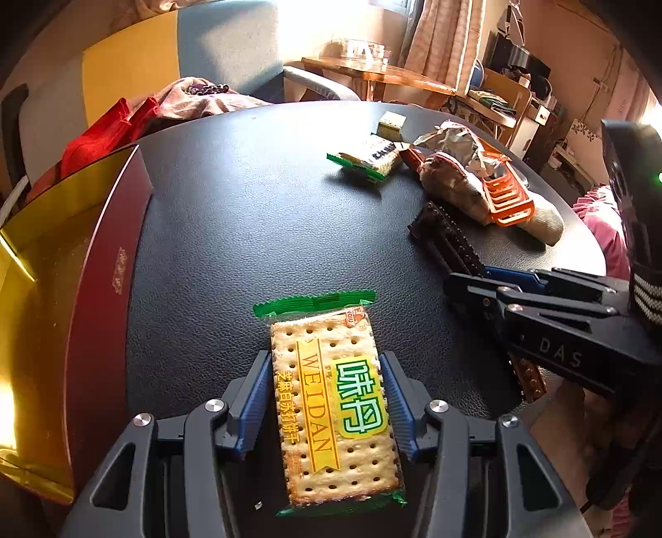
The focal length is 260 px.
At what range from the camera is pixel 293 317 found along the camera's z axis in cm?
13.0

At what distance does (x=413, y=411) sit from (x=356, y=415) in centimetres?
2.9

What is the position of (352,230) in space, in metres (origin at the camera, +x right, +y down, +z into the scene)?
(0.021, -0.046, 0.194)

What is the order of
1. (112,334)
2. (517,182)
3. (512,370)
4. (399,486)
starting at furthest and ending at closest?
(517,182)
(512,370)
(112,334)
(399,486)

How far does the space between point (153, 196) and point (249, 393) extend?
23.4 cm

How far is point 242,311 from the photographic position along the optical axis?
148 mm

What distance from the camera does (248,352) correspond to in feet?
0.438

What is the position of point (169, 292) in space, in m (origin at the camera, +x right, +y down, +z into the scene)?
(-0.105, 0.002, 0.149)

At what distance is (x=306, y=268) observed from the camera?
170 millimetres

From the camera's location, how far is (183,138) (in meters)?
0.283

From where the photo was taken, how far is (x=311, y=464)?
83mm

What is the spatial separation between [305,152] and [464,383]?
27.3cm

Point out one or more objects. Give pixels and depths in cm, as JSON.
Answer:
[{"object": "wooden table", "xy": [372, 75], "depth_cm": 61.6}, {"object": "black table", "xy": [256, 214], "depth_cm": 19.5}]

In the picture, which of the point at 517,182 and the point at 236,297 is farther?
the point at 517,182

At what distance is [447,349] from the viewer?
0.476 feet

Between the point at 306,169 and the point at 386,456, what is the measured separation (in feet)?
0.821

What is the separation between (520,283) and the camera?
13.3 cm

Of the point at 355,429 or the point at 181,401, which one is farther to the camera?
the point at 181,401
